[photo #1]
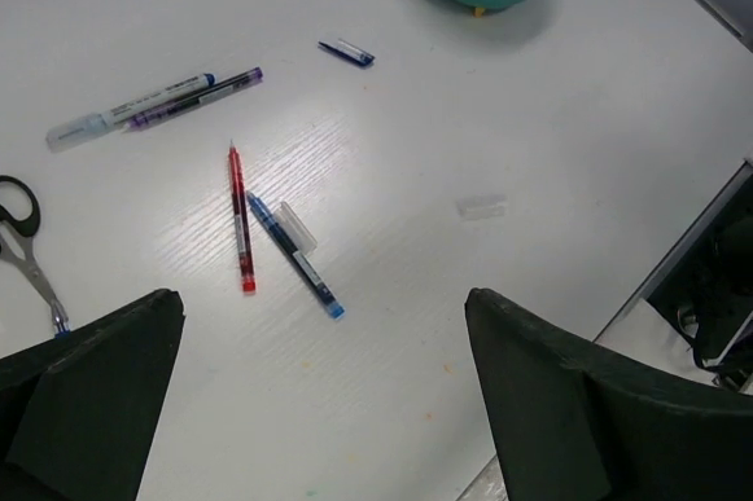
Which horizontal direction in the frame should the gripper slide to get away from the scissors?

right

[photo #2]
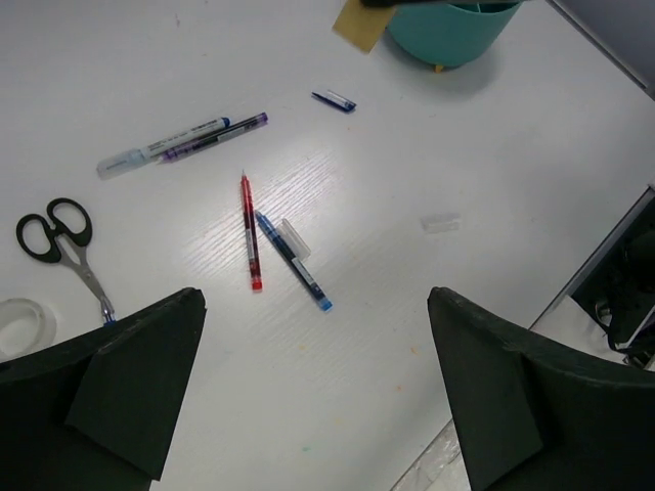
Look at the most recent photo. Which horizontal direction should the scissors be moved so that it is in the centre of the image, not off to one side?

right

